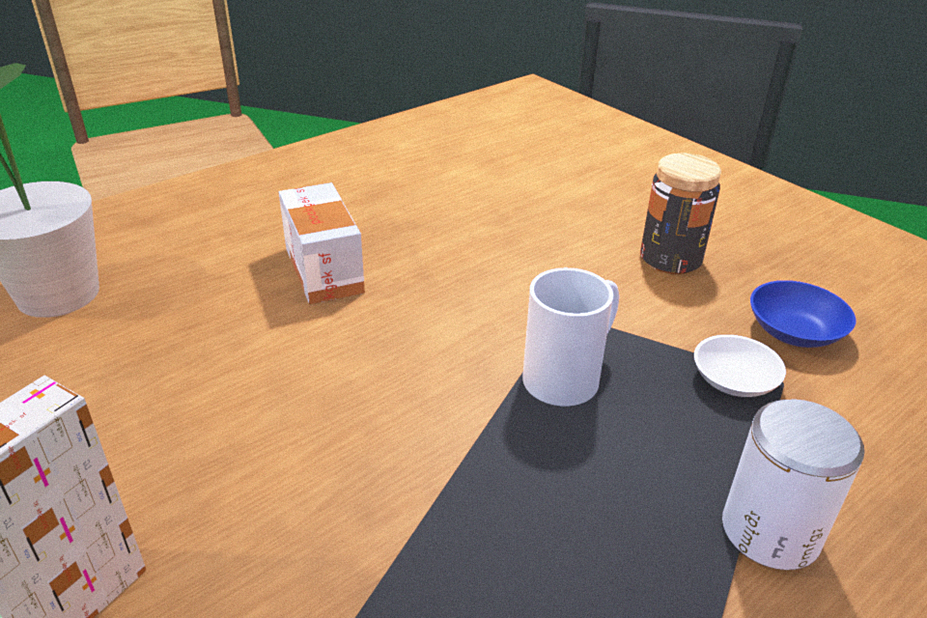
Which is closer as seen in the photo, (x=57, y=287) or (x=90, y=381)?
(x=90, y=381)

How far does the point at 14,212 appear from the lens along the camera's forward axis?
2.580ft

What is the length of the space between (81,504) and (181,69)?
5.548 feet

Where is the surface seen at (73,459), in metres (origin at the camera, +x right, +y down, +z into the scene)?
(-0.240, 0.092, 0.489)

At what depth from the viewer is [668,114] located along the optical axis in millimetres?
1691

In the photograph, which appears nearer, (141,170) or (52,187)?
(52,187)

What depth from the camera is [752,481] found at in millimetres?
563

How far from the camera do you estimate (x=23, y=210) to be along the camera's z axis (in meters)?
0.79

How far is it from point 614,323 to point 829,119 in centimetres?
220.4

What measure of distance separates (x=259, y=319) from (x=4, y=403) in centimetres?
36.2

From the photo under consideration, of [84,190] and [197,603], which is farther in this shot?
[84,190]

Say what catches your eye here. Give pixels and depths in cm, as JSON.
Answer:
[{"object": "can", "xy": [791, 483], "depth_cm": 53.6}]

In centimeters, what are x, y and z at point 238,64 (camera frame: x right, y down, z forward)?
(-91.0, -98.8, 320.4)

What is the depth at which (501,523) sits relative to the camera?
0.62 metres

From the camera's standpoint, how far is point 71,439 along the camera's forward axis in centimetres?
48.2

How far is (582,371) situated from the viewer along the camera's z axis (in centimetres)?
70.5

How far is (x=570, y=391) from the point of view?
717 mm

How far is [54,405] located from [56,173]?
104.93 inches
